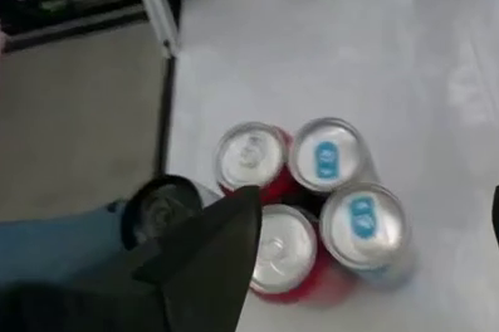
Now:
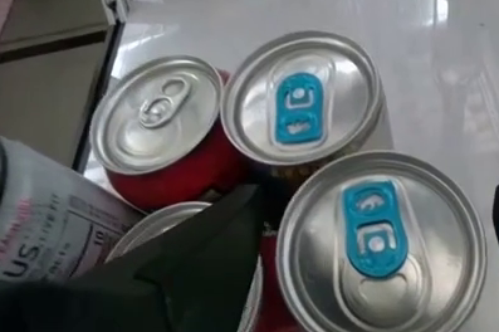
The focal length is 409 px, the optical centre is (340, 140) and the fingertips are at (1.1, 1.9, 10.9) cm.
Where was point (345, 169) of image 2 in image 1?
[349, 191]
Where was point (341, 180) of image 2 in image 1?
[348, 196]
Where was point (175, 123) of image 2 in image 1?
[261, 164]
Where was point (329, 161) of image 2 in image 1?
[343, 186]
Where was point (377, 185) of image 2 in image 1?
[365, 197]
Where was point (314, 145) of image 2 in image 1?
[335, 179]
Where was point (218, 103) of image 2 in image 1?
[283, 154]
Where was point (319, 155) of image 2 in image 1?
[338, 184]
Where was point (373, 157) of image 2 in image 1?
[363, 185]
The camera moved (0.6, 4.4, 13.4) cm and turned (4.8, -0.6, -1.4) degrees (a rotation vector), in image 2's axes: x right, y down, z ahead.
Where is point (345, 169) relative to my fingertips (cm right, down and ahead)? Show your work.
Same point in image 1: (349, 191)
Lens distortion: small
Corrected for the turn = (349, 191) rotated by (-4.8, 0.6, 1.4) degrees = (352, 227)
Parallax in y = 227 − 169 = 58 px
Pixels from centre = 227 − 140 = 87 px
Depth = (focal length × move down − pixels from centre × move ahead) / parallax = (409 × 4.4 − 87 × 13.4) / 58 = (1799.6 − 1165.8) / 58 = 633.8 / 58 = 10.9 cm
Right of the camera = (x − centre x) × depth / focal length = (345 − 340) × 10.9 / 409 = 0.1 cm
Down from the camera = (y − centre y) × depth / focal length = (169 − 140) × 10.9 / 409 = 0.8 cm
Offset = (right, down, depth) − fingertips = (0.1, 0.8, 10.9) − (1.1, 1.9, 10.9) = (-1.0, -1.1, 0.0) cm
Between the fingers? maybe
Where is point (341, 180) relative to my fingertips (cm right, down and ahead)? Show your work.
Same point in image 1: (348, 196)
Lens distortion: small
Corrected for the turn = (348, 196) rotated by (-4.8, 0.6, 1.4) degrees = (351, 232)
Parallax in y = 232 − 180 = 52 px
Pixels from centre = 232 − 140 = 92 px
Depth = (focal length × move down − pixels from centre × move ahead) / parallax = (409 × 4.4 − 92 × 13.4) / 52 = (1799.6 − 1232.8) / 52 = 566.8 / 52 = 10.9 cm
Right of the camera = (x − centre x) × depth / focal length = (341 − 340) × 10.9 / 409 = 0.0 cm
Down from the camera = (y − centre y) × depth / focal length = (180 − 140) × 10.9 / 409 = 1.1 cm
Offset = (right, down, depth) − fingertips = (0.0, 1.1, 10.9) − (1.1, 1.9, 10.9) = (-1.1, -0.8, 0.0) cm
Between the fingers? yes
